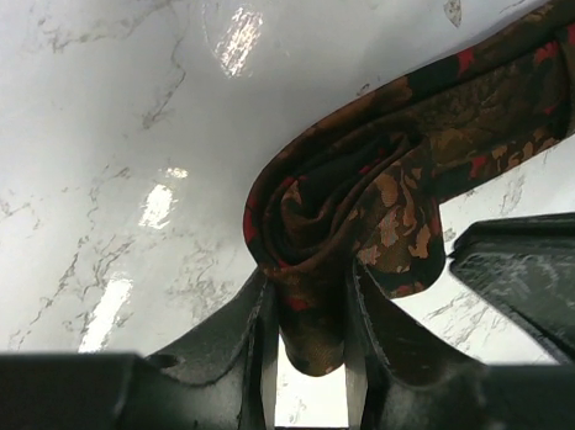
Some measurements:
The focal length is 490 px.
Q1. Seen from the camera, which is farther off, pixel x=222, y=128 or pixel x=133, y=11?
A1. pixel x=222, y=128

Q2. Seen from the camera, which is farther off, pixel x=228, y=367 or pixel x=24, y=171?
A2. pixel x=24, y=171

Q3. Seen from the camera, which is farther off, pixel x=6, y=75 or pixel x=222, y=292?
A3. pixel x=222, y=292

